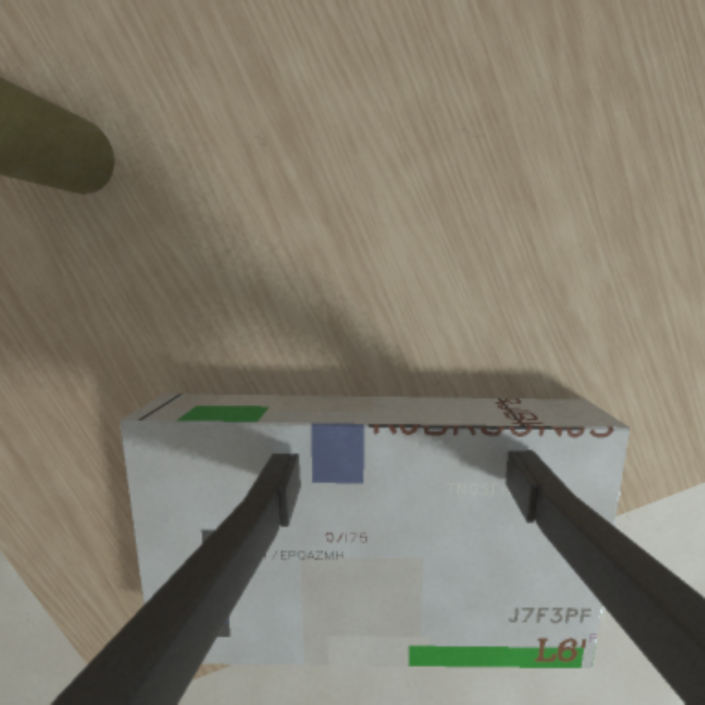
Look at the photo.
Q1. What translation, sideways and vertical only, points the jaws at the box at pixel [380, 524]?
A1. Jog 0.8 cm to the left and 2.5 cm down.

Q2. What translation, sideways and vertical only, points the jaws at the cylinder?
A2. Jog 11.2 cm to the left and 10.9 cm up.

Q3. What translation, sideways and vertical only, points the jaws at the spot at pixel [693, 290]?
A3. Jog 12.2 cm to the right and 6.0 cm up.

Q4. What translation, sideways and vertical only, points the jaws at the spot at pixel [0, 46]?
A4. Jog 14.8 cm to the left and 14.9 cm up.

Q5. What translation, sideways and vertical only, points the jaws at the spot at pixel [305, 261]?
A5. Jog 3.8 cm to the left and 7.2 cm up.

